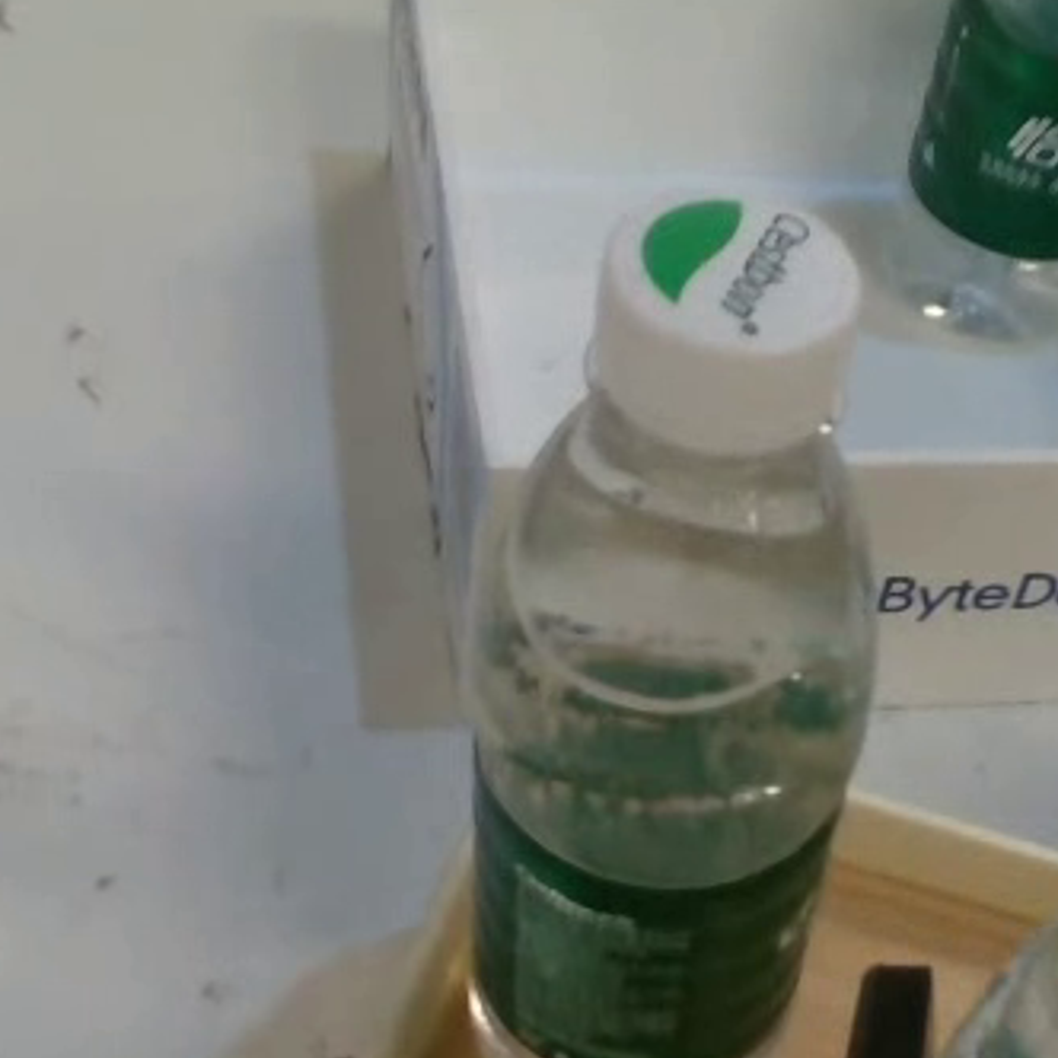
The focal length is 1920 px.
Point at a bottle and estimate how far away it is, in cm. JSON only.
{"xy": [667, 645], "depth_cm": 25.5}
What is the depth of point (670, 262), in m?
0.228
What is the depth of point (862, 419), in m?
0.503
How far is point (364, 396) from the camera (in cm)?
47.8
